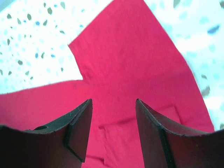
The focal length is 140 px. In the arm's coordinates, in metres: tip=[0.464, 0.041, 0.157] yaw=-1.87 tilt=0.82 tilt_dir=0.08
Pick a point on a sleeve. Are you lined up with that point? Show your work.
Sleeve: at (129, 52)
Where the gripper would land if lowered straight down: (140, 86)
Error right in the picture: about -0.021 m
Error up in the picture: about 0.068 m
Picture right, in the arm's axes = (cos(yaw), sin(yaw)) = (cos(-1.87), sin(-1.87)) = (-0.295, -0.956)
Picture up, in the arm's axes = (-sin(yaw), cos(yaw)) = (0.956, -0.295)
Move = error right * picture right + error up * picture up = -0.021 * (-0.295, -0.956) + 0.068 * (0.956, -0.295) = (0.071, 0.000) m
Target = tip + move = (0.464, 0.041) + (0.071, 0.000) = (0.535, 0.041) m
Distance to move = sqrt(0.071^2 + 0.000^2) = 0.071 m
Lined up (within 0.02 m)? 0.071 >= 0.02, so no
